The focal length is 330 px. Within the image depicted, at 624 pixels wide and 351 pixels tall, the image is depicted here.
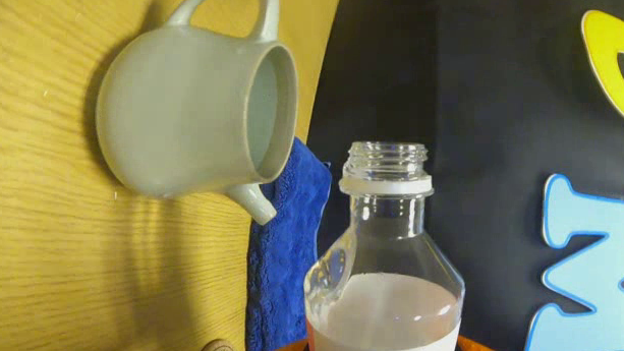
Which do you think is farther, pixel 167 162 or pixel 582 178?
pixel 582 178

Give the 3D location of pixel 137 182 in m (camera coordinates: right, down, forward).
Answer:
(-0.075, 0.002, 0.124)

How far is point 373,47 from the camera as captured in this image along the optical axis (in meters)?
0.460

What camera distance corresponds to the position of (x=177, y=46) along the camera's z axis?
0.347 ft

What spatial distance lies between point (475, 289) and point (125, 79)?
44.7 centimetres

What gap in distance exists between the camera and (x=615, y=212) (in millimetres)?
337

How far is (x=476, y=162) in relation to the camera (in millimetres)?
392

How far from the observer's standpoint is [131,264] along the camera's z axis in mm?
158

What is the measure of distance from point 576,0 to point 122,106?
2.330 feet

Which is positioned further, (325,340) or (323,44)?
(323,44)

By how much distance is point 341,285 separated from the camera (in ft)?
0.316

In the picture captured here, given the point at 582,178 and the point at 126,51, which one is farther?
the point at 582,178

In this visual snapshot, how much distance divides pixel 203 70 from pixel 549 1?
619 millimetres

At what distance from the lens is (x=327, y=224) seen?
16.98 inches

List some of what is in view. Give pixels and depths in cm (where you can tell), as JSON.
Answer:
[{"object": "clear water bottle", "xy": [384, 313]}, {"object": "wooden table", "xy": [31, 252]}, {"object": "white teapot", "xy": [188, 106], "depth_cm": 10.6}, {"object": "cloth", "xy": [283, 252]}]

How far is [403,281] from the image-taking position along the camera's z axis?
91 millimetres

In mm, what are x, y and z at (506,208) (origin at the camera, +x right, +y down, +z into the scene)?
(258, 47, 375)

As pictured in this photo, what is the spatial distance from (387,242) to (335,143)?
35.6 cm
